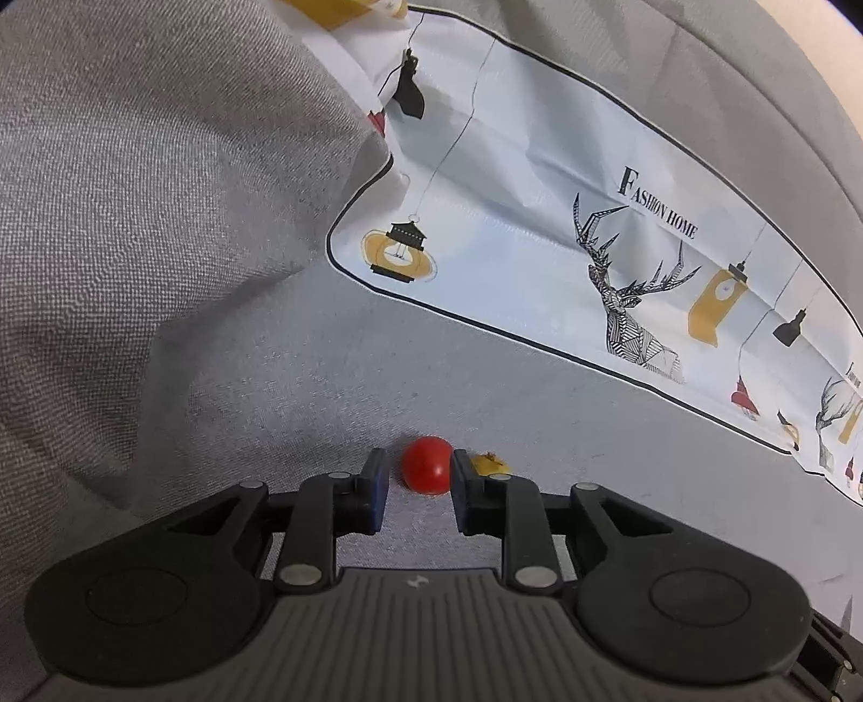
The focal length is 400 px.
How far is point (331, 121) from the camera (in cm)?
12.7
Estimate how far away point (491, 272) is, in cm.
35.0
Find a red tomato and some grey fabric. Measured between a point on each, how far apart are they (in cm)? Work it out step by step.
Red tomato: pixel (424, 461), depth ≈ 20.2 cm
Grey fabric: pixel (196, 198), depth ≈ 10.3 cm
Gap in the image plane ≈ 12.5 cm
Depth gap = 20.2 − 10.3 = 9.9 cm
Distance = √(gap in the image plane² + depth gap²) = √(12.5² + 9.9²) = 15.9 cm
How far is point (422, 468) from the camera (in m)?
0.201
